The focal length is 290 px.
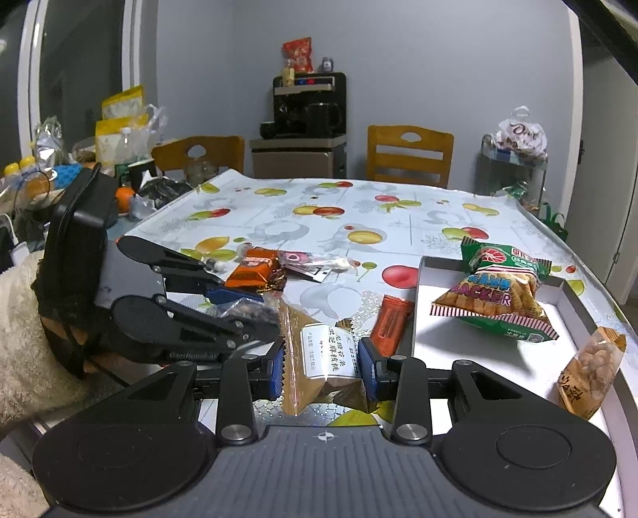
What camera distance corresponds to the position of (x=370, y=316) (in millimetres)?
296

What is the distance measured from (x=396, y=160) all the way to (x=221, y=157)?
2.803 ft

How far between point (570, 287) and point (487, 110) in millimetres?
1392

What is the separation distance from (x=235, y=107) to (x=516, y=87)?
161.2 centimetres

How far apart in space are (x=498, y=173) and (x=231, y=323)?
1537 millimetres

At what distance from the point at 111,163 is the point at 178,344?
0.89m

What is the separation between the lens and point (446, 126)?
4.327 ft

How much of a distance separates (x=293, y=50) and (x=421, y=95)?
0.74m

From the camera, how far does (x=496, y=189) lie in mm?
1320

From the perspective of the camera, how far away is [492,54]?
1040 millimetres

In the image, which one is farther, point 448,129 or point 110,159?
point 448,129

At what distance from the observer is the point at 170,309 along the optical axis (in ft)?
0.59

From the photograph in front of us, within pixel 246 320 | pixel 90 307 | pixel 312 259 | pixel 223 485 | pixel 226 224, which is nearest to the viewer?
pixel 223 485

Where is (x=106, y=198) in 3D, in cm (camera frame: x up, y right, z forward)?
(4.3, -12.6, 13.2)

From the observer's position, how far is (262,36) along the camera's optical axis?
1.29m

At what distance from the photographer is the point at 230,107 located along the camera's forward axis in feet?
5.04

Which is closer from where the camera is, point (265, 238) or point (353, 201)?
point (265, 238)

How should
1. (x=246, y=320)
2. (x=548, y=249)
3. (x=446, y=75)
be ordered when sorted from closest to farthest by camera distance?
(x=246, y=320)
(x=548, y=249)
(x=446, y=75)

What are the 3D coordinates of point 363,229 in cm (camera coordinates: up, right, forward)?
(7.4, 6.2, 49.5)

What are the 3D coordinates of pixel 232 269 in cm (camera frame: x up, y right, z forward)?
(0.5, -12.5, 38.5)

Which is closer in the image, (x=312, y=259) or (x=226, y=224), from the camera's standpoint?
(x=312, y=259)

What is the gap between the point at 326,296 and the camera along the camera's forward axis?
0.33 m

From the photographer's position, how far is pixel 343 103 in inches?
53.07
